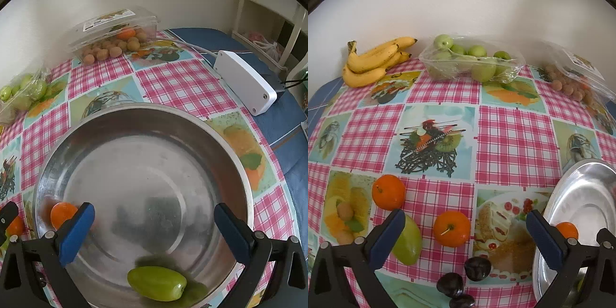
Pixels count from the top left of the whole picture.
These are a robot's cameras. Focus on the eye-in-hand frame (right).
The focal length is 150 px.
| viewer distance to the table at (513, 146) (millimeters) | 183 |
| camera depth of point (509, 229) (millimeters) | 137 |
| depth diff point (362, 119) - the orange at (452, 228) (millimeters) | 99 |
| point (431, 210) depth estimate (millimeters) | 149 |
| real distance the table at (513, 146) to the orange at (452, 228) (millimeters) | 128 |
| point (417, 53) distance to camera (millimeters) | 305 |
